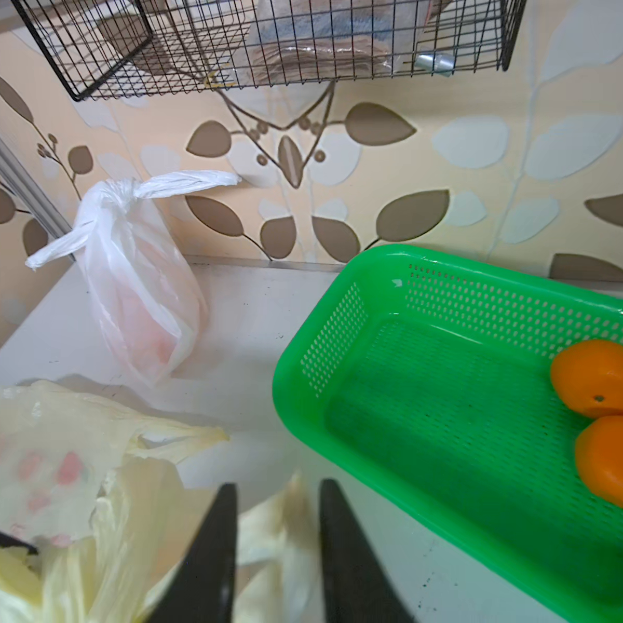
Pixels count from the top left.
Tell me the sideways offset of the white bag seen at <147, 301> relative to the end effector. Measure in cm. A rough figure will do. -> left 17
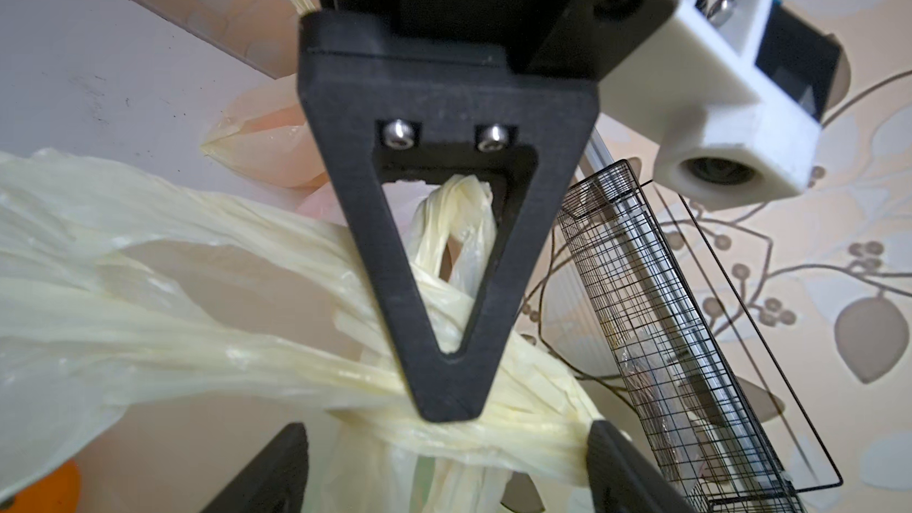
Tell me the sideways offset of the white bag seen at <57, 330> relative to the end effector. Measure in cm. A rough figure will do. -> left 9
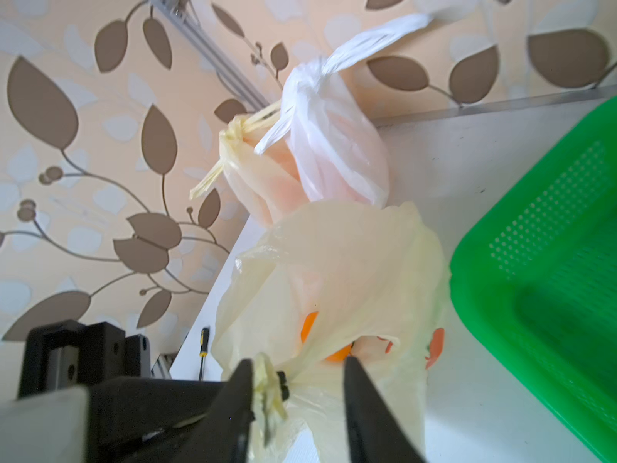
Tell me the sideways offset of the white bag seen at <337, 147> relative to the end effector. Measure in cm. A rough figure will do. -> right 6
